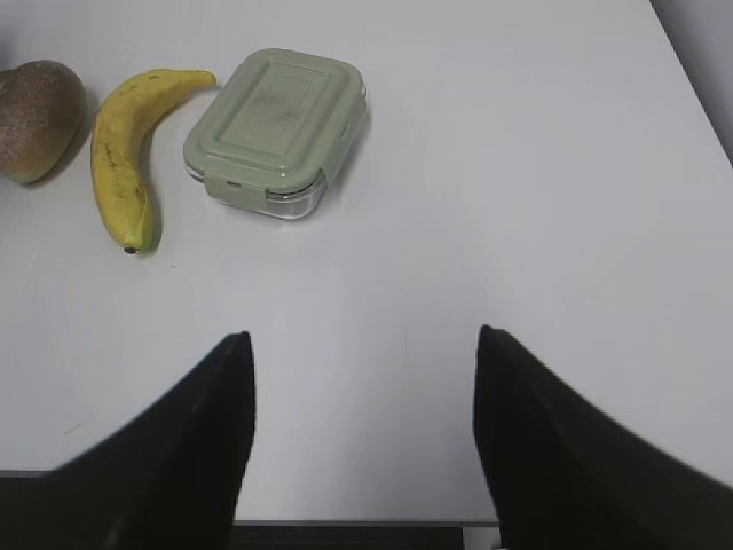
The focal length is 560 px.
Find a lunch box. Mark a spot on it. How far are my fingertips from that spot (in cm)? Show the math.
Where the fingertips would meet: pixel (363, 371), depth ≈ 12.1 cm
Lunch box: pixel (277, 130), depth ≈ 40.1 cm
Ahead = object depth − fingertip depth = 40.1 − 12.1 = 28.0 cm
Right of the fingertips ≈ -6.4 cm
Down from the fingertips ≈ -11.4 cm
Total distance = √(ahead² + right² + down²) = √(28.0² + (-6.4)² + (-11.4)²) = 30.9 cm
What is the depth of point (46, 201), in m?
0.44
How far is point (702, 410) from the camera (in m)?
0.34
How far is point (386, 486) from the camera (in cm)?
31.8
